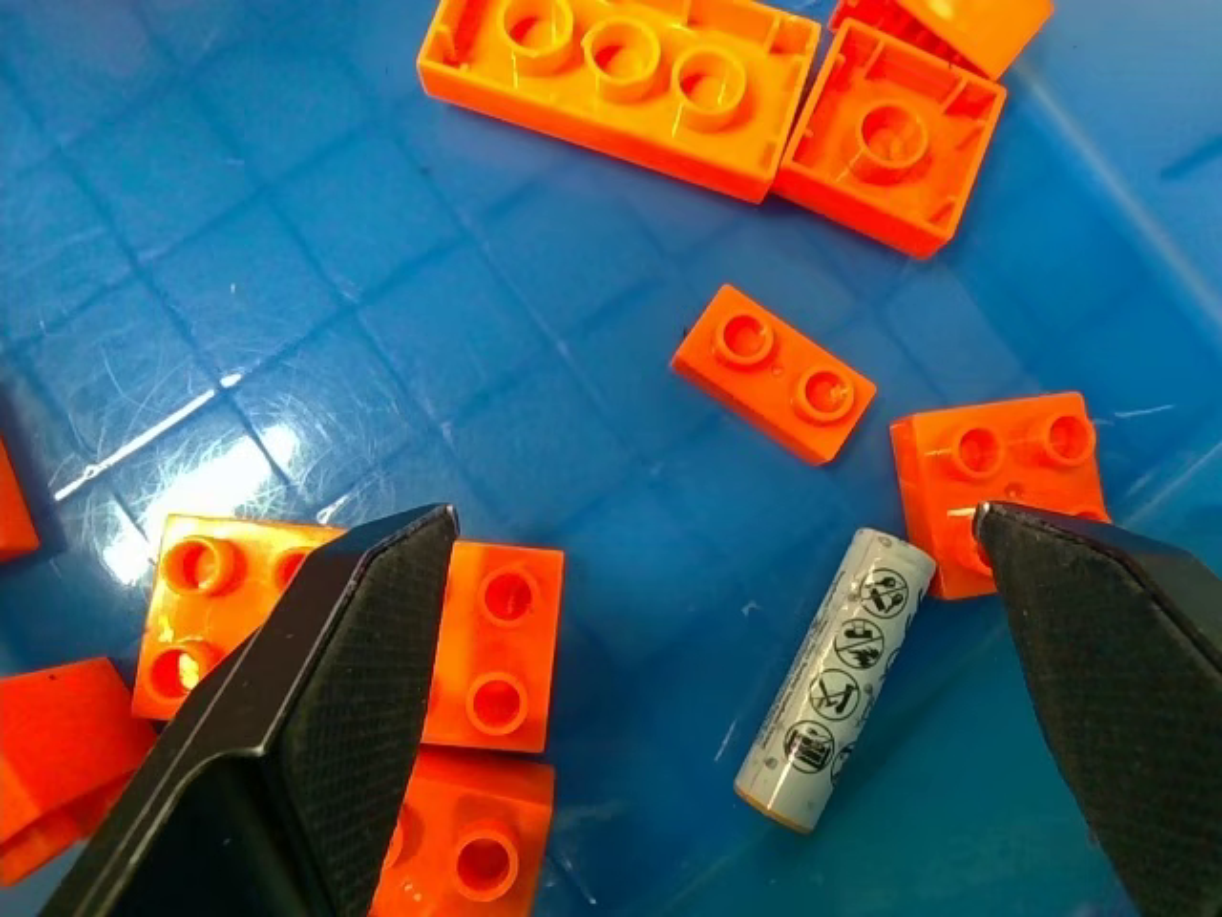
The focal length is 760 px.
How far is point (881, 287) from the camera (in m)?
0.138
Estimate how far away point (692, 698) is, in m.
0.123
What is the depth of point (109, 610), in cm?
12.1
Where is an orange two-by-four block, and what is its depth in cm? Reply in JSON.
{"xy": [1024, 449], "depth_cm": 12.4}
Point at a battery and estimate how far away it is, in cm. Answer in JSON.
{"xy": [787, 778], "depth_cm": 11.1}
